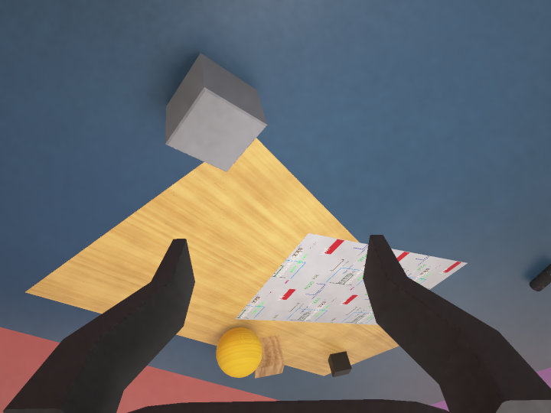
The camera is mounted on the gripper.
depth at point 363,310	58.2 centimetres
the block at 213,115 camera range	20.2 centimetres
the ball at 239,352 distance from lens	48.5 centimetres
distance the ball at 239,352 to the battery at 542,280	54.0 centimetres
